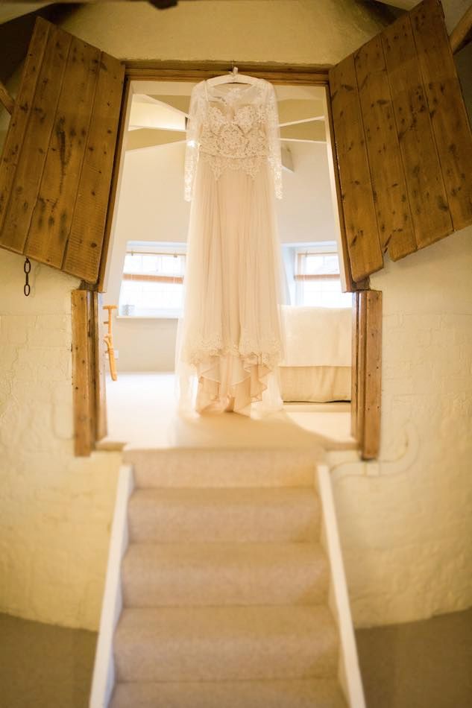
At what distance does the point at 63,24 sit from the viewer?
97.9 inches

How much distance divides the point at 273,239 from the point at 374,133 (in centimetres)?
84

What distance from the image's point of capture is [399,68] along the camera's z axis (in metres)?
2.13

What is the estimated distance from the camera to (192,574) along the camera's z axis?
180cm

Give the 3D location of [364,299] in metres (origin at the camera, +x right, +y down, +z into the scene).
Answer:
(0.62, -0.26, 2.19)

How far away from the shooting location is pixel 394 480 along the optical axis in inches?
87.9

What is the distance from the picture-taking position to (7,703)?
5.61 feet

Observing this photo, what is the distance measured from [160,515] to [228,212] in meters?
1.78

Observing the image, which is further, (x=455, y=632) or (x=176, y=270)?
(x=176, y=270)

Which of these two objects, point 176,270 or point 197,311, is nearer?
point 197,311

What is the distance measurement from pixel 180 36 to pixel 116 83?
0.44 meters

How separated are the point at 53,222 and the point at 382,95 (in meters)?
1.64

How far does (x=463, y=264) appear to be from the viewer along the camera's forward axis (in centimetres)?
227

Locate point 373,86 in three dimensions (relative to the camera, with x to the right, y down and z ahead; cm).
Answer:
(65, -128, 217)

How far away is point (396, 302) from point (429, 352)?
0.30m

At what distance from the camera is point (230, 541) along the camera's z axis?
77.6 inches

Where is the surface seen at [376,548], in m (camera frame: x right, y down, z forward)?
(0.68, 0.94, 2.21)

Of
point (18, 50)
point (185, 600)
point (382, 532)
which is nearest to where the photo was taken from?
point (185, 600)

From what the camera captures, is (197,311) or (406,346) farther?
(197,311)

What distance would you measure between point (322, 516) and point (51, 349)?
1476 mm

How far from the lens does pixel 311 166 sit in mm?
5777

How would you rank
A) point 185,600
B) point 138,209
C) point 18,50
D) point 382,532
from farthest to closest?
1. point 138,209
2. point 18,50
3. point 382,532
4. point 185,600

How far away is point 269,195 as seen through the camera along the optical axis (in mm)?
2785
